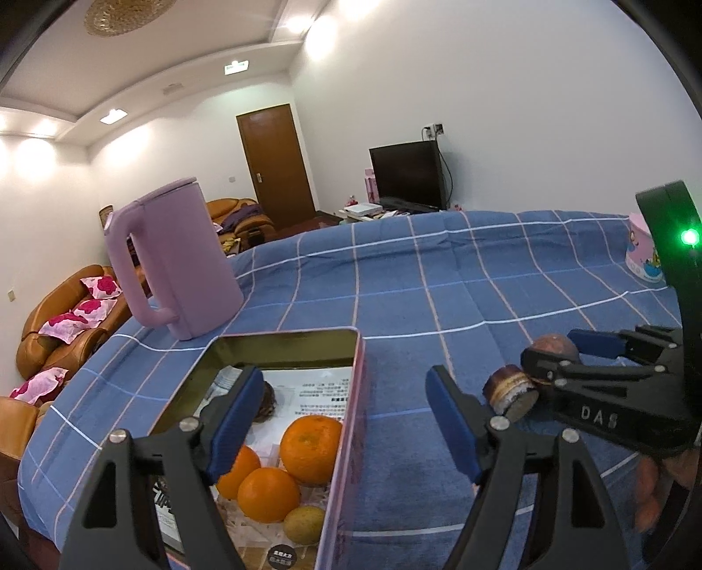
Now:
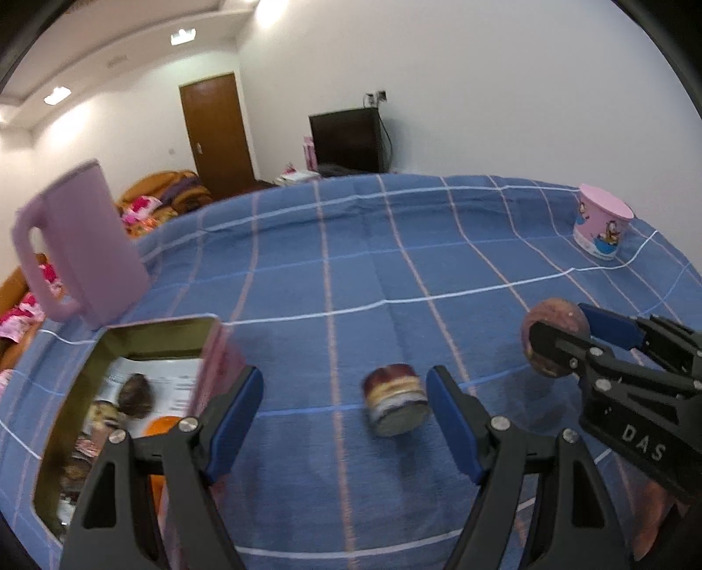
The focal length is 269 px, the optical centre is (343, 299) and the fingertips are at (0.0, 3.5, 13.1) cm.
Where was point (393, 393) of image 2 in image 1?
[517, 383]
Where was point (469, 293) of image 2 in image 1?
[548, 315]
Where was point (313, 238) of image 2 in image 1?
[409, 267]
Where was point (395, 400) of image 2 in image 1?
[520, 388]
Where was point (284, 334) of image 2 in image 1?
[406, 348]
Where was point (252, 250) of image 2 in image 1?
[355, 276]
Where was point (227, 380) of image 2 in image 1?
[366, 385]
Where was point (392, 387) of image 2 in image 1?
[514, 380]
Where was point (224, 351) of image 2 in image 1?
[365, 359]
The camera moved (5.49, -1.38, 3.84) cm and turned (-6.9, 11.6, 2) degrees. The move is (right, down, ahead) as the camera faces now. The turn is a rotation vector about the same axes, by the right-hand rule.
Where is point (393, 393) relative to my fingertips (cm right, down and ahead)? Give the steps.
Same point in image 1: (517, 383)
Lens distortion: too large to triangulate
Estimated depth ≈ 13.2 cm
Right of the camera ≈ 2.6 cm
Down from the camera ≈ 4.9 cm
Offset = (right, down, depth) − fingertips = (2.6, 4.9, 13.2) − (0.0, 3.5, 13.1) = (2.6, 1.4, 0.1) cm
Is that point where the fingertips would close? maybe
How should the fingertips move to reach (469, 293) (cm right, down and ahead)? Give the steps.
Same point in image 1: (548, 315)
Lens distortion: too large to triangulate
Estimated depth ≈ 23.1 cm
Right of the camera ≈ 11.7 cm
Down from the camera ≈ -0.6 cm
Offset = (right, down, depth) − fingertips = (11.7, -0.6, 23.1) − (0.0, 3.5, 13.1) = (11.7, -4.1, 10.0) cm
Is that point where the fingertips would close? no
